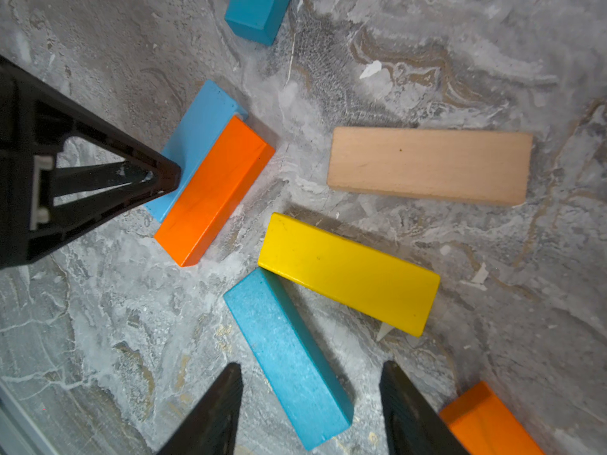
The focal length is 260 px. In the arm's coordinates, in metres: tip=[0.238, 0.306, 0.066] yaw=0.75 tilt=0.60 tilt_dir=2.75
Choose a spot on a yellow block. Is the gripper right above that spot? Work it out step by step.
Yellow block: at (368, 280)
Spot straight below the gripper: (342, 332)
Gap right in the image ≈ 0.016 m
Gap up in the image ≈ 0.029 m
Image right, in the arm's axes = (cos(yaw), sin(yaw)) = (cos(0.75), sin(0.75)) = (0.732, 0.682)
Image up, in the arm's axes = (-sin(yaw), cos(yaw)) = (-0.682, 0.732)
Move = gap right × image right + gap up × image up = 0.016 × (0.732, 0.682) + 0.029 × (-0.682, 0.732) = (-0.008, 0.032) m
New position = tip + move = (0.238, 0.306) + (-0.008, 0.032) = (0.230, 0.338) m
Length of the move = √((-0.008)² + 0.032²) = 0.033 m
Lined up (within 0.02 m)? 0.033 ≥ 0.02, so no
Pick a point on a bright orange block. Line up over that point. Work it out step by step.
Bright orange block: at (239, 155)
Spot straight below the gripper: (342, 332)
Gap right in the image ≈ -0.057 m
Gap up in the image ≈ 0.094 m
Image right, in the arm's axes = (cos(yaw), sin(yaw)) = (cos(0.75), sin(0.75)) = (0.732, 0.682)
Image up, in the arm's axes = (-sin(yaw), cos(yaw)) = (-0.682, 0.732)
Move = gap right × image right + gap up × image up = -0.057 × (0.732, 0.682) + 0.094 × (-0.682, 0.732) = (-0.106, 0.030) m
New position = tip + move = (0.238, 0.306) + (-0.106, 0.030) = (0.132, 0.336) m
Length of the move = √((-0.106)² + 0.030²) = 0.110 m
Lined up before moving (within 0.02 m)? 0.110 ≥ 0.02, so no
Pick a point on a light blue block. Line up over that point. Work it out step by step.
Light blue block: at (311, 394)
Spot straight below the gripper: (342, 332)
Gap right in the image ≈ -0.013 m
Gap up in the image ≈ -0.027 m
Image right, in the arm's axes = (cos(yaw), sin(yaw)) = (cos(0.75), sin(0.75)) = (0.732, 0.682)
Image up, in the arm's axes = (-sin(yaw), cos(yaw)) = (-0.682, 0.732)
Move = gap right × image right + gap up × image up = -0.013 × (0.732, 0.682) + (-0.027) × (-0.682, 0.732) = (0.009, -0.029) m
New position = tip + move = (0.238, 0.306) + (0.009, -0.029) = (0.247, 0.277) m
Length of the move = √(0.009² + (-0.029)²) = 0.030 m
Lined up before moving (within 0.02 m)? 0.030 ≥ 0.02, so no
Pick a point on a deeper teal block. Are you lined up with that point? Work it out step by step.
Deeper teal block: at (252, 16)
Spot straight below the gripper: (342, 332)
Gap right in the image ≈ -0.049 m
Gap up in the image ≈ 0.171 m
Image right, in the arm's axes = (cos(yaw), sin(yaw)) = (cos(0.75), sin(0.75)) = (0.732, 0.682)
Image up, in the arm's axes = (-sin(yaw), cos(yaw)) = (-0.682, 0.732)
Move = gap right × image right + gap up × image up = -0.049 × (0.732, 0.682) + 0.171 × (-0.682, 0.732) = (-0.152, 0.092) m
New position = tip + move = (0.238, 0.306) + (-0.152, 0.092) = (0.086, 0.398) m
Length of the move = √((-0.152)² + 0.092²) = 0.178 m
Lined up (within 0.02 m)? 0.178 ≥ 0.02, so no
